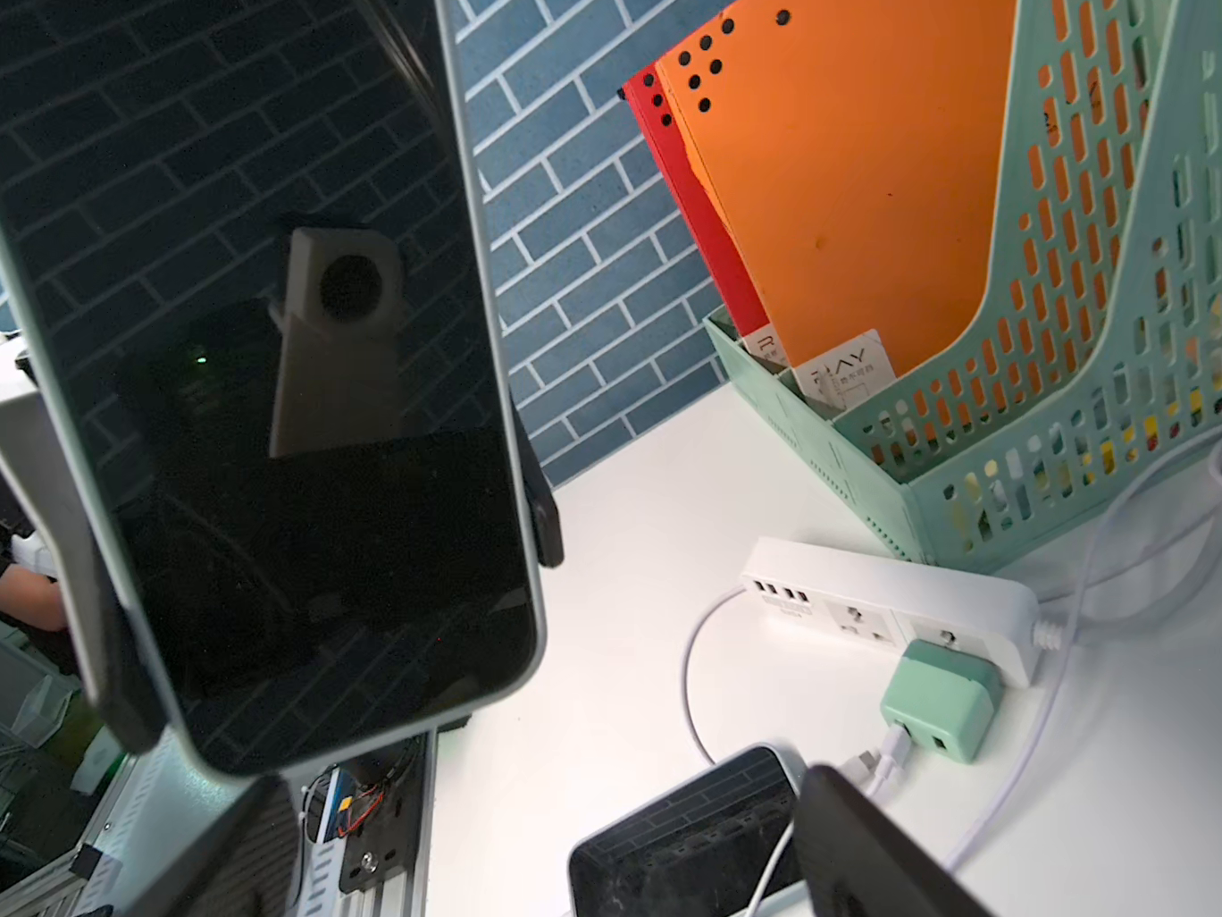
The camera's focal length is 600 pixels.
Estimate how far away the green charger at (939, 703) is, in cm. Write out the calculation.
Actual size ≈ 4.9 cm
Edges: (921, 744), (964, 653)
Apparent size = sqrt((964 - 921)^2 + (744 - 653)^2) = 101 px
Depth = focal length * actual size / apparent size = 600 * 4.9 / 101 = 29.1 cm
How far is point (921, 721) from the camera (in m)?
0.301
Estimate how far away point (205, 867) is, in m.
0.073
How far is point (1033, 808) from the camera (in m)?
0.274
